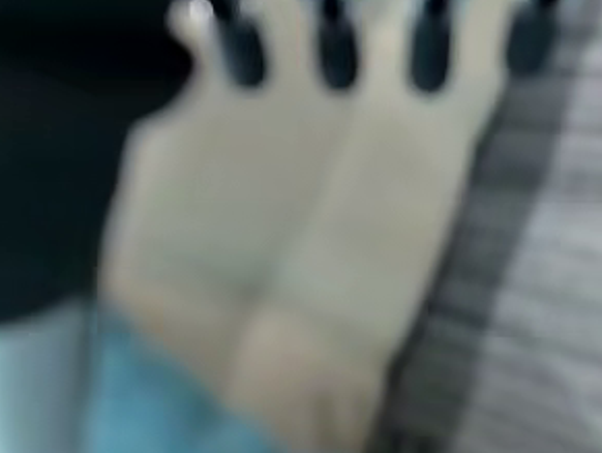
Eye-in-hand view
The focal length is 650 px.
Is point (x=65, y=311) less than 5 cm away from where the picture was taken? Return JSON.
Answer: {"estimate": false}
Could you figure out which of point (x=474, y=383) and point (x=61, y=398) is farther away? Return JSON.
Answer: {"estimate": "point (x=474, y=383)"}
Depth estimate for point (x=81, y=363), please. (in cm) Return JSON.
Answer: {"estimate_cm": 11.5}
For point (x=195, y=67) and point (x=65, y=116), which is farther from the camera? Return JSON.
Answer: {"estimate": "point (x=195, y=67)"}
